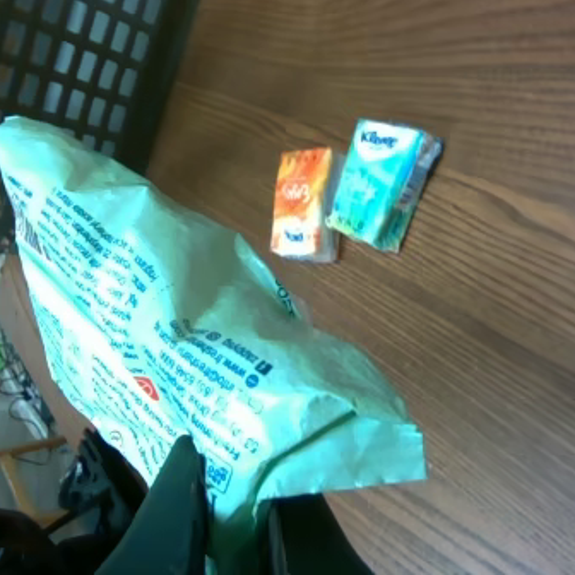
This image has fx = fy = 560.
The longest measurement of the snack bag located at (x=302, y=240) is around 7.6 cm.
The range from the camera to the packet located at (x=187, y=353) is 9.1 cm.
